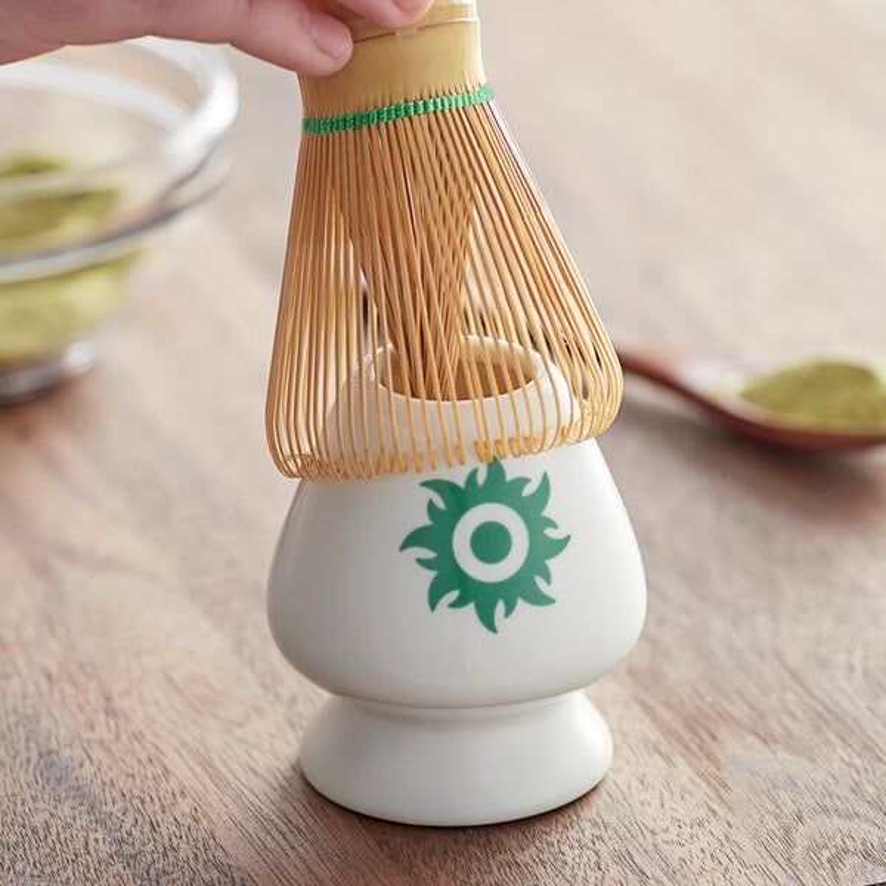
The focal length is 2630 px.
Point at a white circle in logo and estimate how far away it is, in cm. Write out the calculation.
Location: (473, 560)
Edge pixels: (489, 584), (492, 502)
Size in pixels = √((492 - 489)² + (584 - 502)²) = 82 px
True size ≈ 1.3 cm
Depth = focal length · true size / size in pixels = 2630 · 1.3 / 82 = 41.7 cm
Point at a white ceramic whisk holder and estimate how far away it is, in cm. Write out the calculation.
Location: (459, 631)
Edge pixels: (366, 812), (553, 392)
Size in pixels = √((553 - 366)² + (812 - 392)²) = 460 px
True size ≈ 7.7 cm
Depth = focal length · true size / size in pixels = 2630 · 7.7 / 460 = 44.0 cm
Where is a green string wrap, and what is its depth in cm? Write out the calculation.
Location: (395, 112)
Edge pixels: (303, 129), (493, 93)
Size in pixels = √((493 - 303)² + (129 - 93)²) = 193 px
True size ≈ 3.1 cm
Depth = focal length · true size / size in pixels = 2630 · 3.1 / 193 = 42.2 cm
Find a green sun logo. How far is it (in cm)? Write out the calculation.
Location: (488, 542)
Edge pixels: (488, 628), (492, 461)
Size in pixels = √((492 - 488)² + (628 - 461)²) = 167 px
True size ≈ 2.7 cm
Depth = focal length · true size / size in pixels = 2630 · 2.7 / 167 = 42.5 cm
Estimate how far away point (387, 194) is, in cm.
42.1
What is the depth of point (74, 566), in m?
0.55
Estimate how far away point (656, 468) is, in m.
0.58
